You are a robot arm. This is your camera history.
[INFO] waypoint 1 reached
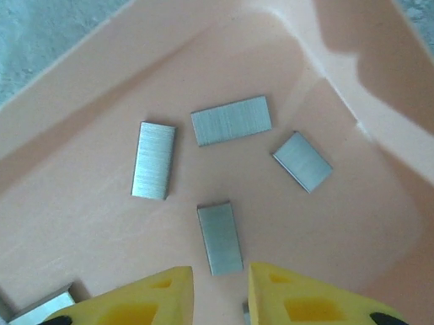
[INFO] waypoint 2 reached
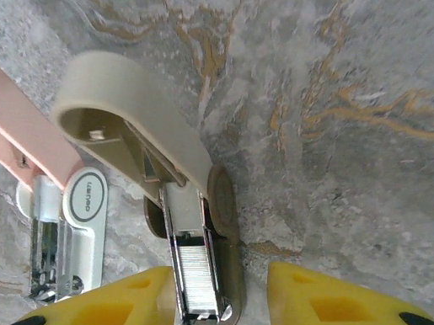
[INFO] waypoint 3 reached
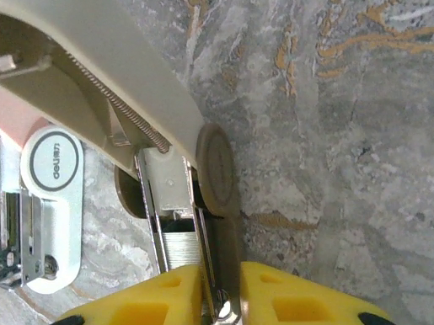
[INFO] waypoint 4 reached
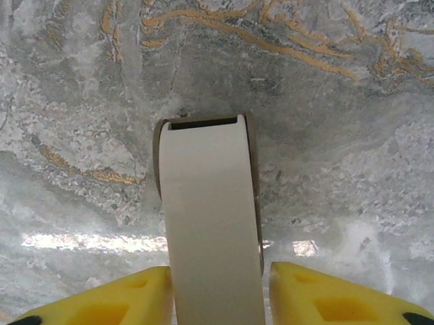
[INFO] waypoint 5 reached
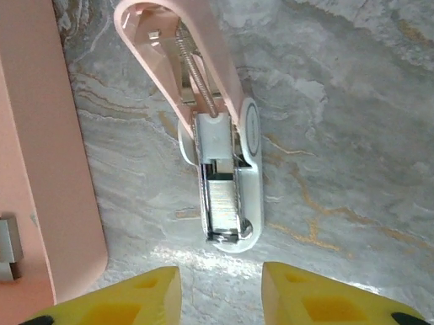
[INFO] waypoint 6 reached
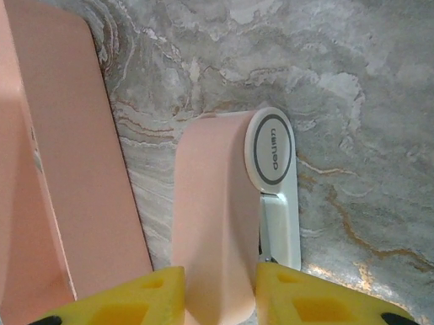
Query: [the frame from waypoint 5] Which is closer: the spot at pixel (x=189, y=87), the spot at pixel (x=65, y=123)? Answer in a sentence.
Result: The spot at pixel (x=189, y=87) is nearer.
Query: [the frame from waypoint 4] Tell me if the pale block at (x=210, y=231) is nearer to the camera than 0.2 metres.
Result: yes
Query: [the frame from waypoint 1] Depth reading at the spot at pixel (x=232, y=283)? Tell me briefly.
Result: Roughly 0.13 metres.
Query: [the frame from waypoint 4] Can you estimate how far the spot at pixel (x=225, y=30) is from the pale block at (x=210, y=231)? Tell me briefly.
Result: Approximately 0.06 metres.
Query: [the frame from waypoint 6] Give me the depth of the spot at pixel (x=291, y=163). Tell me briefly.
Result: Roughly 0.11 metres from the viewpoint.
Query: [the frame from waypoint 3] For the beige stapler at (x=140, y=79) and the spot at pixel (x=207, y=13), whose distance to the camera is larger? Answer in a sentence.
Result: It would be the spot at pixel (x=207, y=13).
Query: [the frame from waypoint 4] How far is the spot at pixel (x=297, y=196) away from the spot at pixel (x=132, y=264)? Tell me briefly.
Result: Close to 0.07 metres.
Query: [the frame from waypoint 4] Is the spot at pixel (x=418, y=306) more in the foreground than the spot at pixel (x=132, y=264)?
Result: yes
